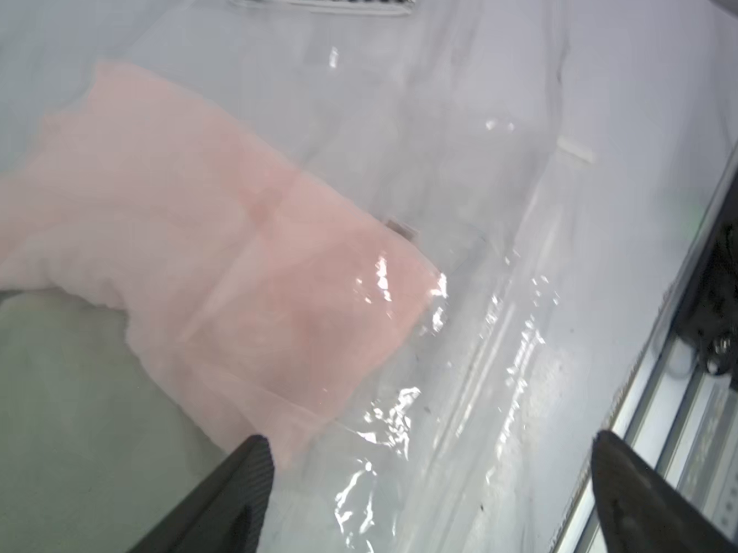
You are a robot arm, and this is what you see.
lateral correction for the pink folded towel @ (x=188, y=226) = left
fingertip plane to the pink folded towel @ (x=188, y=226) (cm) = 18
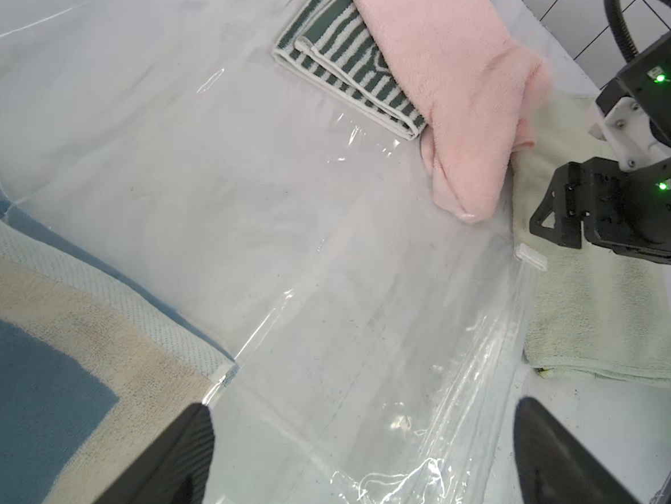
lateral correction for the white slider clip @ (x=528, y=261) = right
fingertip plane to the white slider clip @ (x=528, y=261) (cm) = 27
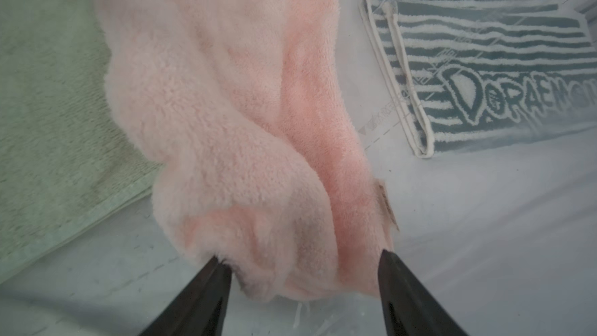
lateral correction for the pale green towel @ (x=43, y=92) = left
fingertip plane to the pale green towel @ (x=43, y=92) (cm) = 7
